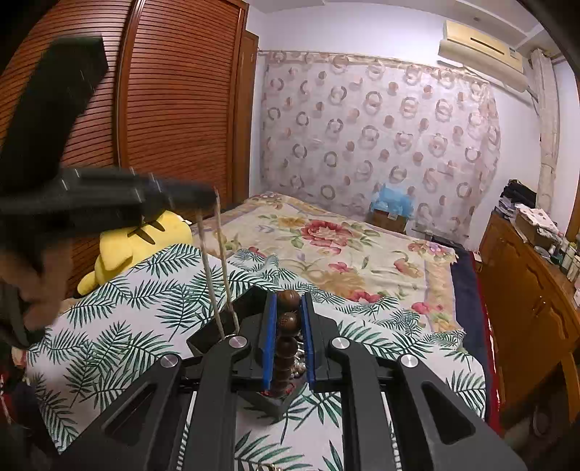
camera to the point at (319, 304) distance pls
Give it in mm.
Approximately 359 millimetres.

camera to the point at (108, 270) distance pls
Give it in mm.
Approximately 494 millimetres.

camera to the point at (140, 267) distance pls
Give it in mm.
Approximately 402 millimetres.

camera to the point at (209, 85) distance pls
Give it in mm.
Approximately 917 millimetres.

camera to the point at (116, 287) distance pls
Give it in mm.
Approximately 342 millimetres.

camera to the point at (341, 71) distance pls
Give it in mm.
Approximately 1524 millimetres.

